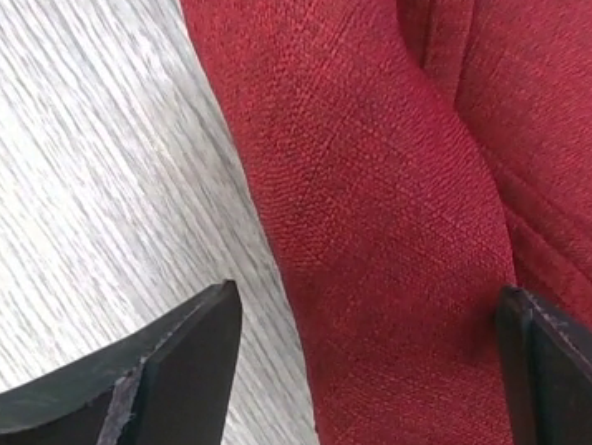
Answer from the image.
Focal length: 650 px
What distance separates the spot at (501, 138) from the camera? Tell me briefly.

The camera sees the spot at (501, 138) at a depth of 15.8 cm.

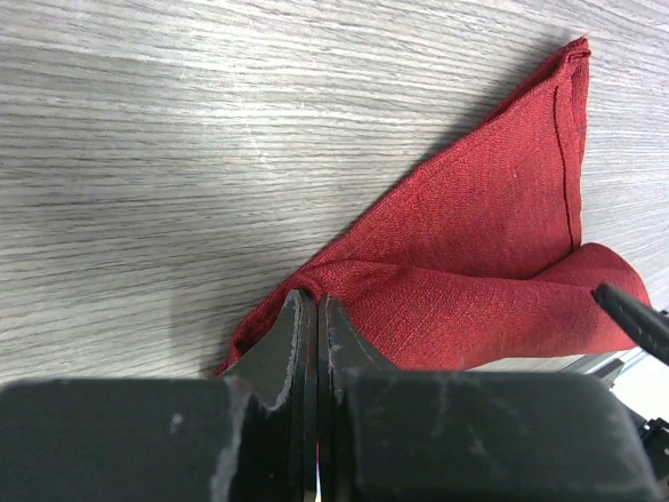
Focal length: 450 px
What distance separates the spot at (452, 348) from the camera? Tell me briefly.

The camera sees the spot at (452, 348) at a depth of 17.8 cm.

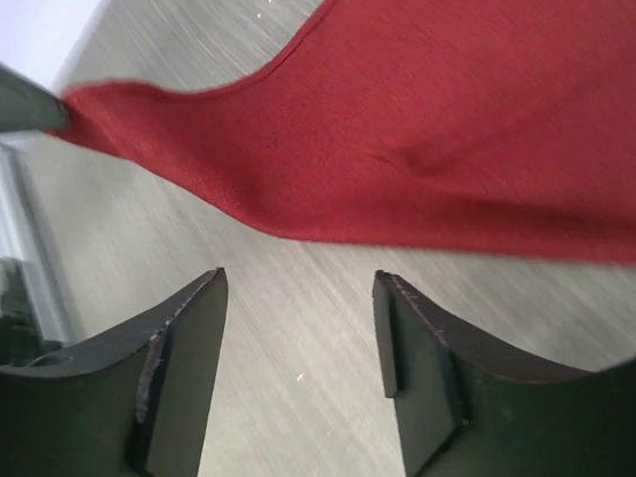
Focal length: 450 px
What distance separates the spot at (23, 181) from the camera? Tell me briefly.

The camera sees the spot at (23, 181) at a depth of 51.2 cm.

